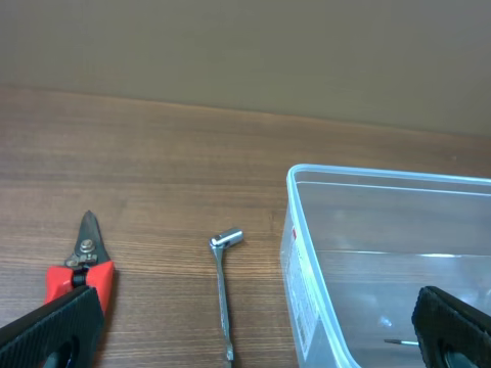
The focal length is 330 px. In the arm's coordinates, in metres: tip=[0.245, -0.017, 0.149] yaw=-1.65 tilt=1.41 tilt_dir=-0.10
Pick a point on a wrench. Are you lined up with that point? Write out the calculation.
Wrench: at (231, 236)
Where the gripper would land if lowered vertically: below the image
Error right in the image ≈ -0.006 m
Error up in the image ≈ 0.180 m
Image right, in the arm's axes = (cos(yaw), sin(yaw)) = (cos(-1.65), sin(-1.65)) = (-0.079, -0.997)
Image up, in the arm's axes = (-sin(yaw), cos(yaw)) = (0.997, -0.079)
Move = error right * image right + error up * image up = -0.006 * (-0.079, -0.997) + 0.180 * (0.997, -0.079) = (0.180, -0.008) m
New position = tip + move = (0.245, -0.017) + (0.180, -0.008) = (0.425, -0.025) m
Distance to move = sqrt(0.180^2 + (-0.008)^2) = 0.180 m
Lined up (within 0.02 m)? 0.180 >= 0.02, so no
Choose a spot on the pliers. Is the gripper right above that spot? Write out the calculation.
Pliers: at (88, 269)
Where the gripper would land if lowered vertically: below the image
Error right in the image ≈ -0.121 m
Error up in the image ≈ 0.124 m
Image right, in the arm's axes = (cos(yaw), sin(yaw)) = (cos(-1.65), sin(-1.65)) = (-0.079, -0.997)
Image up, in the arm's axes = (-sin(yaw), cos(yaw)) = (0.997, -0.079)
Move = error right * image right + error up * image up = -0.121 * (-0.079, -0.997) + 0.124 * (0.997, -0.079) = (0.133, 0.111) m
New position = tip + move = (0.245, -0.017) + (0.133, 0.111) = (0.378, 0.094) m
Distance to move = sqrt(0.133^2 + 0.111^2) = 0.173 m
Lined up (within 0.02 m)? 0.173 >= 0.02, so no
